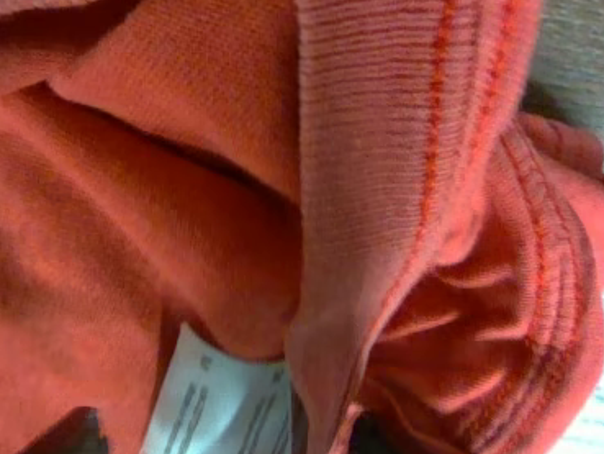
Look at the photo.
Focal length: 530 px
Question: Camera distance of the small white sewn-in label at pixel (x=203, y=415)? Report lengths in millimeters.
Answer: It's 93 mm away.

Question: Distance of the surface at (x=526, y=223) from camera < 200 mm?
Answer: yes

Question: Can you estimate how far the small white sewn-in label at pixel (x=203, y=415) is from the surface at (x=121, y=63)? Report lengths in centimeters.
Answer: That's roughly 6.1 cm.

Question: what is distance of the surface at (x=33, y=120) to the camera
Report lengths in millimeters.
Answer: 80 mm, roughly.

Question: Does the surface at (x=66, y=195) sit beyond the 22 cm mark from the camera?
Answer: no

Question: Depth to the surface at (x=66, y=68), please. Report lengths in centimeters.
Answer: Maybe 7.4 cm.

